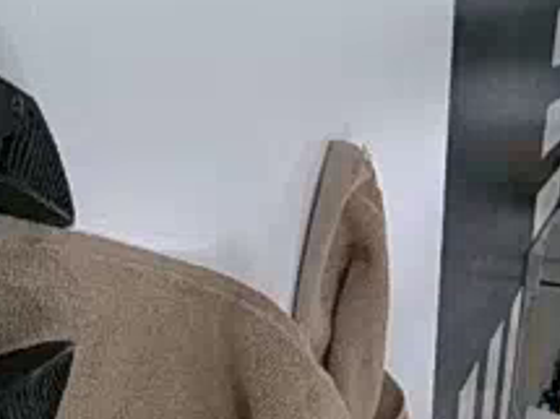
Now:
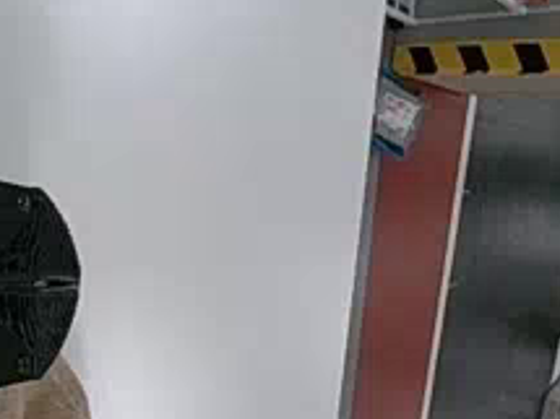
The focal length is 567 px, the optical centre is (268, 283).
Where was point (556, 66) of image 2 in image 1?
out of view
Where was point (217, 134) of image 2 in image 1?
out of view
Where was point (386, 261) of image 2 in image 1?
hidden
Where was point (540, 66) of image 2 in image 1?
out of view
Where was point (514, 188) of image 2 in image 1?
[486, 36]
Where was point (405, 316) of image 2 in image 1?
hidden
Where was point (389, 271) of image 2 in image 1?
hidden
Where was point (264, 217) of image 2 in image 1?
out of view
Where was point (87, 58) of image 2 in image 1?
out of view
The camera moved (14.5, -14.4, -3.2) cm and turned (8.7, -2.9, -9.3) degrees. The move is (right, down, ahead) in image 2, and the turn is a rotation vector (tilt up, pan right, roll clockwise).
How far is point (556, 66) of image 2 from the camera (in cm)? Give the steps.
Match in image 1: out of view, so can't triangulate
Estimated depth ≈ 178.6 cm
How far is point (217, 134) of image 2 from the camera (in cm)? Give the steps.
Match in image 1: out of view, so can't triangulate
Estimated depth ≈ 38.5 cm
